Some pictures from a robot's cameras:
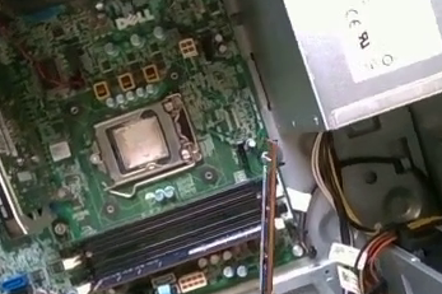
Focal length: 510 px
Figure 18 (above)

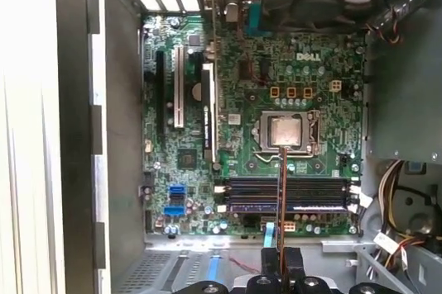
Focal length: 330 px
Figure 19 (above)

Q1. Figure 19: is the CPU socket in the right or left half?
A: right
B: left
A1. A

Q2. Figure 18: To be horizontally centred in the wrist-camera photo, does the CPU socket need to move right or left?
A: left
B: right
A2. B

